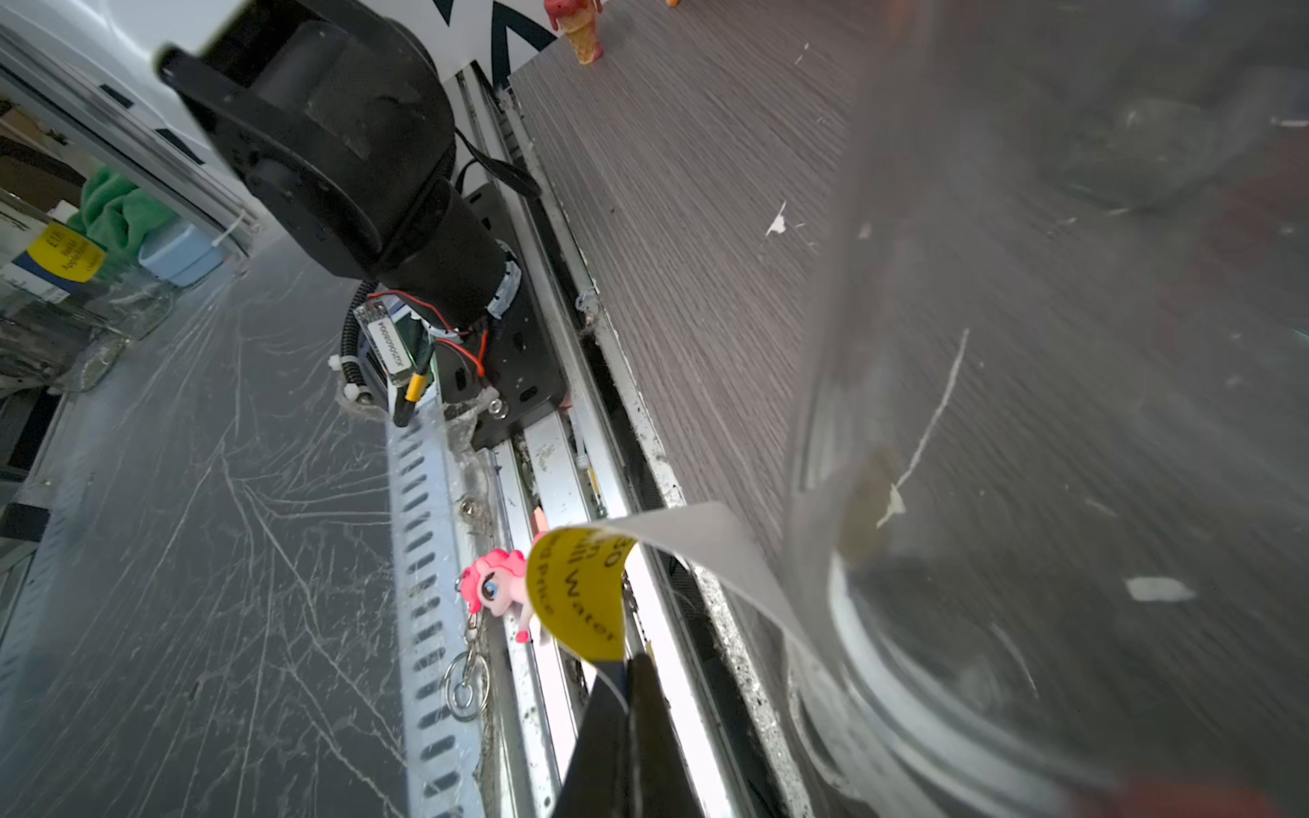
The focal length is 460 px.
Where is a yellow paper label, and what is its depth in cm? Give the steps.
Position in the image: (575, 564)
Opposite edges: (527, 589), (622, 598)
Size in pixels = sqrt((622 - 527)**2 + (598 - 589)**2) = 95 px
Actual size ~ 2.1 cm
Distance = focal length * actual size / size in pixels = 460 * 2.1 / 95 = 10.2 cm
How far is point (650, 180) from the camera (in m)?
0.28
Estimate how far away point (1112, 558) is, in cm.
13.4
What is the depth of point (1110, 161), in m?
0.18
